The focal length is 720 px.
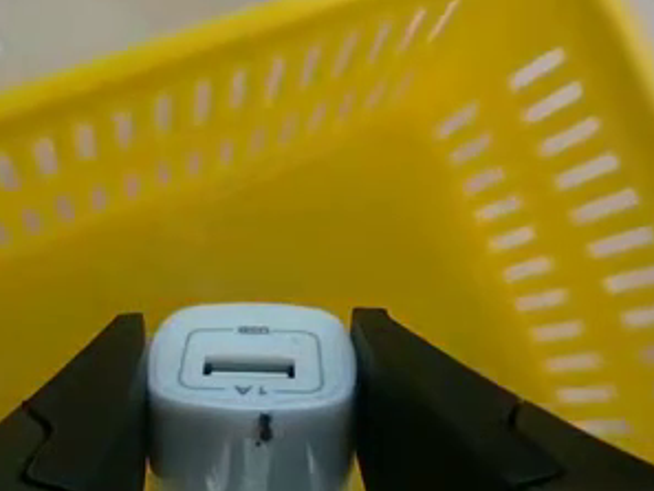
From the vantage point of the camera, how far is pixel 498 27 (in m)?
0.143

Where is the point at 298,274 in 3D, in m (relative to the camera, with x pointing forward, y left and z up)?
(0.162, 0.007, -0.006)

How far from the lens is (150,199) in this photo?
0.153 metres

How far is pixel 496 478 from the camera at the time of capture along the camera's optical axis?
6.6 cm

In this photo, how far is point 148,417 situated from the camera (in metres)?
0.090

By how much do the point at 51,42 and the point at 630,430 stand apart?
15.0cm

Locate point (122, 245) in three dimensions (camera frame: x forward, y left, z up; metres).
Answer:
(0.152, 0.045, 0.000)

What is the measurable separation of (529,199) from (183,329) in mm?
89

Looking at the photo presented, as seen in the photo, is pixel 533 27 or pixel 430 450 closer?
pixel 430 450

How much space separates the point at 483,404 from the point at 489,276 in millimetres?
95

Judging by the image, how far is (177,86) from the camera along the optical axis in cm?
11.5

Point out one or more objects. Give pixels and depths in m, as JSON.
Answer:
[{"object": "white charger block", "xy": [243, 445], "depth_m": 0.087}, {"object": "yellow tray", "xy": [153, 216], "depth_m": 0.155}]

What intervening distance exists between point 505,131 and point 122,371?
10.4 cm

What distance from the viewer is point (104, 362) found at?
84 millimetres

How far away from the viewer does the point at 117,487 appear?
7.4 cm

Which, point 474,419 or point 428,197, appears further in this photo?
point 428,197

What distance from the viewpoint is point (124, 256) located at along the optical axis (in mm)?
152

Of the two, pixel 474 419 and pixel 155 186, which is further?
pixel 155 186
